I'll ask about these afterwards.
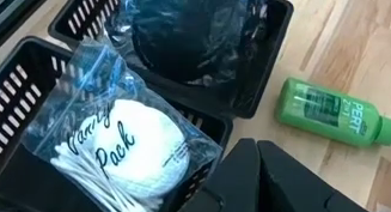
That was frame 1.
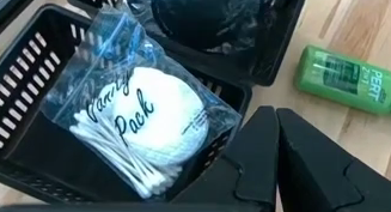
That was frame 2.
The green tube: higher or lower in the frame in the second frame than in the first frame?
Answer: higher
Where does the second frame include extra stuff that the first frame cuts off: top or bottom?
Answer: bottom
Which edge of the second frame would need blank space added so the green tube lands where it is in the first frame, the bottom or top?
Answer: top
